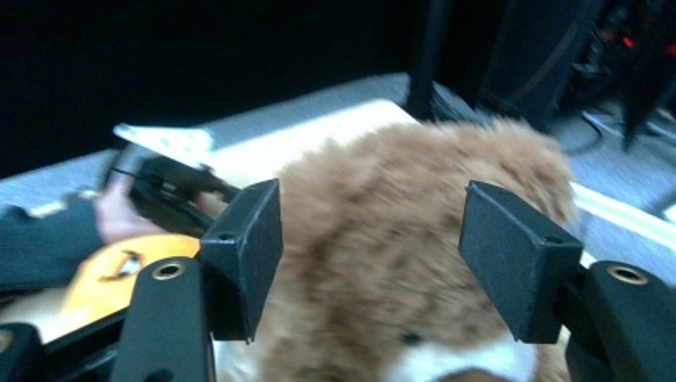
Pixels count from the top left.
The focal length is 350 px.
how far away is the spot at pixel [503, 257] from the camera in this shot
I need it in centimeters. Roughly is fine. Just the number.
8

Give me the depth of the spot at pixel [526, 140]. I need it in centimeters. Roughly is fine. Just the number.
14

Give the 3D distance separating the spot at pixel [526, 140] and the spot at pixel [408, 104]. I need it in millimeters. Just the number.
1476

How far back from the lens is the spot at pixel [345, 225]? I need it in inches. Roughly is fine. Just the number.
5

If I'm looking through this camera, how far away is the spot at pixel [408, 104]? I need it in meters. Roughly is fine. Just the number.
1.55

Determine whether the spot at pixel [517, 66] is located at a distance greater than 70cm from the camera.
yes

